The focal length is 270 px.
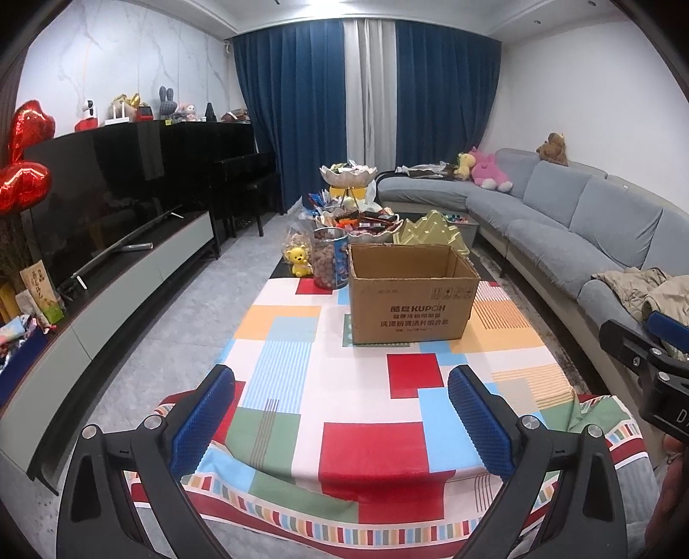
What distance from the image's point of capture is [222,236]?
2.18 metres

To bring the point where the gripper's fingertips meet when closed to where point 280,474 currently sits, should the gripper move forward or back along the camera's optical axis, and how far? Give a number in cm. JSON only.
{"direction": "forward", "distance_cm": 16.8}

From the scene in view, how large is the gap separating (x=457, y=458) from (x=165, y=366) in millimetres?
1180

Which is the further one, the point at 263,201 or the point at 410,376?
the point at 263,201

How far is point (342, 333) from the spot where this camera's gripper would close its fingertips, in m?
0.42

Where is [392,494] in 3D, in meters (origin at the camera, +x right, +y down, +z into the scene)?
(0.073, 0.290, 0.294)

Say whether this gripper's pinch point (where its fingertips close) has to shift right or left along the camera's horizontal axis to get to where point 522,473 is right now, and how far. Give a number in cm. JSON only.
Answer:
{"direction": "right", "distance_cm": 4.9}

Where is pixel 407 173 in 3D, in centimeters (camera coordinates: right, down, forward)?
(61.3, -110.1, 223.5)

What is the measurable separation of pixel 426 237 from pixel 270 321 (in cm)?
44.2

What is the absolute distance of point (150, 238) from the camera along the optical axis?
1.28 meters

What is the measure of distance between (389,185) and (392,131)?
3.036 ft

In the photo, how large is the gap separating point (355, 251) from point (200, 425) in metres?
0.51

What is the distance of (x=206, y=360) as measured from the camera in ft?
3.35

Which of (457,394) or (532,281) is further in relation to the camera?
(532,281)

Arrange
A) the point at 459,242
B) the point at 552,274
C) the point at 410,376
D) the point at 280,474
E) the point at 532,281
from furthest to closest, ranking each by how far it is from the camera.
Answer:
the point at 532,281, the point at 552,274, the point at 459,242, the point at 410,376, the point at 280,474

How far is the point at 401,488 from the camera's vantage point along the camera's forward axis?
0.29 metres

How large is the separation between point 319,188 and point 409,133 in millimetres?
1185

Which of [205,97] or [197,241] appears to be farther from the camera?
[205,97]

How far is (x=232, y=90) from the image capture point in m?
2.25

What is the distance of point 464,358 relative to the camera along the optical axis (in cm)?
46.8

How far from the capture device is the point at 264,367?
1.542ft

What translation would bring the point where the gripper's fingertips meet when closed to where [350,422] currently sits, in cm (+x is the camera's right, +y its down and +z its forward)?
(1.4, 16.4, 23.9)

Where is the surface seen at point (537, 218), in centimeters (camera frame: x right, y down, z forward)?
(133.4, -50.6, 139.4)

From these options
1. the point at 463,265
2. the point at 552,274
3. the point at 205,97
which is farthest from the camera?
the point at 205,97

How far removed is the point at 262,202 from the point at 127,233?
4.233 feet

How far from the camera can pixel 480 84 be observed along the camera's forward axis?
1.98m

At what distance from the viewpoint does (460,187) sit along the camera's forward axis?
2.04 m
